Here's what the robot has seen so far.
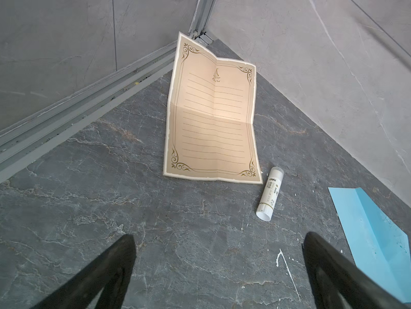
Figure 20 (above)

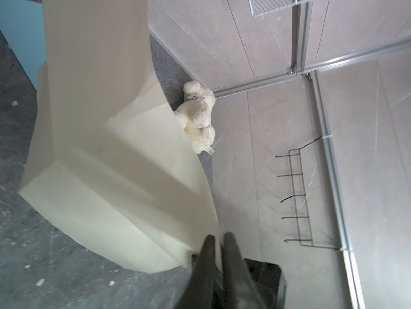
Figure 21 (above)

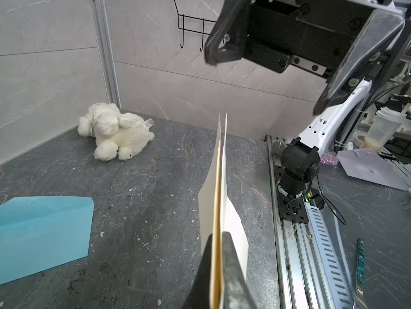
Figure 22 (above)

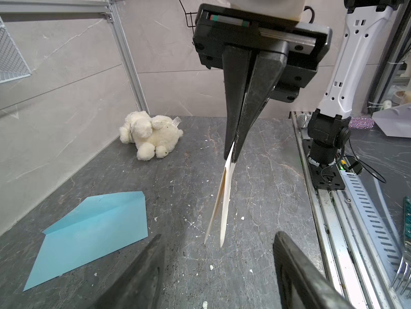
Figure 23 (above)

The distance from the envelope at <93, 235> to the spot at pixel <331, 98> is 60.8 cm.
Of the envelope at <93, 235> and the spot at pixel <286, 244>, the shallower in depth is the spot at pixel <286, 244>.
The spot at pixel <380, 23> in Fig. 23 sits 27.5 cm from the camera.
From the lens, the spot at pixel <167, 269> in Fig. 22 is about 32.4 cm away.
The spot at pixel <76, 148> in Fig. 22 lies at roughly 56.5 cm from the camera.
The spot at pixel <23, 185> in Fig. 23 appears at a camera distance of 51.1 cm.
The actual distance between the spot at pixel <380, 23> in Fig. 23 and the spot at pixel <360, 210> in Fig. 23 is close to 34.3 cm.
